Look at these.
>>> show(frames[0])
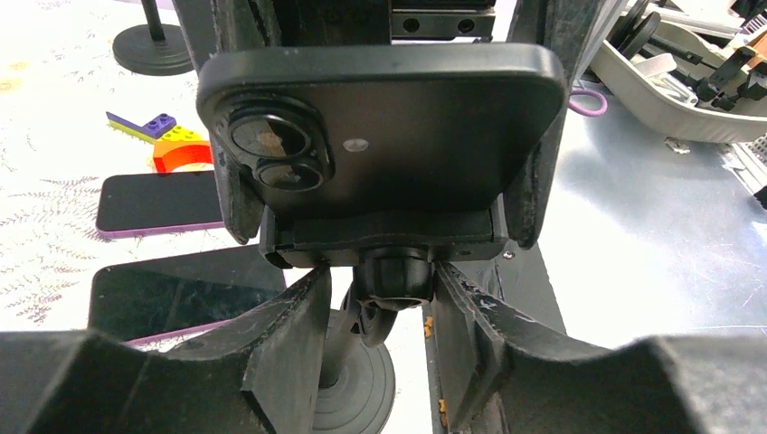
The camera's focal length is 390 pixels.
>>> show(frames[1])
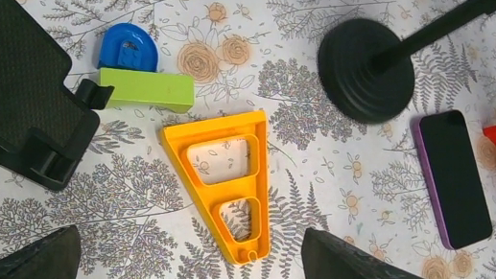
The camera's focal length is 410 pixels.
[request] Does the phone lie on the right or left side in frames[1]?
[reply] Right.
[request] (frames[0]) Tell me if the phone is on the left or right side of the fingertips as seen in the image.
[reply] Left.
